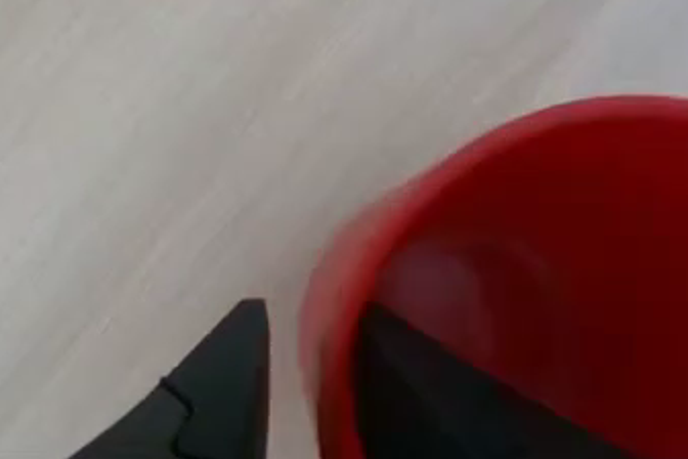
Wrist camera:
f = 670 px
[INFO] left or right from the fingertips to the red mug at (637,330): right
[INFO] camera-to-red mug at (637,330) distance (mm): 142
